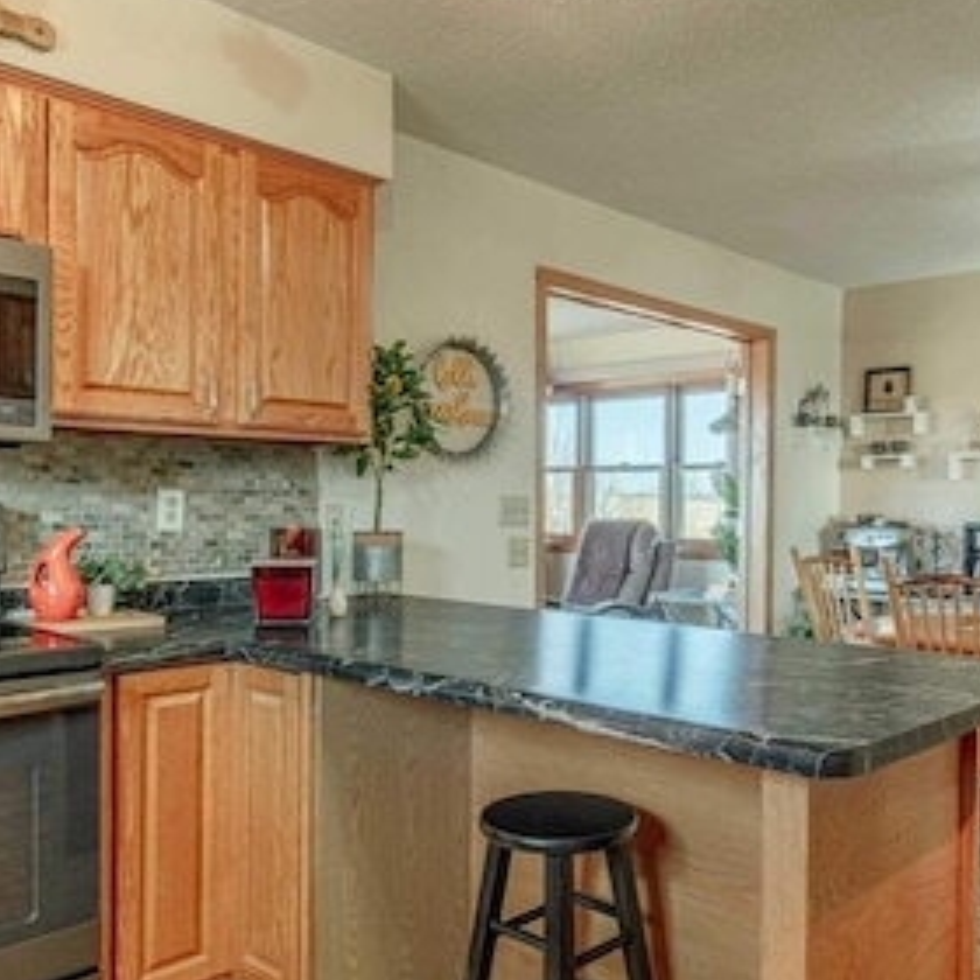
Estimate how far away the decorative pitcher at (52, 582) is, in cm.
232.8
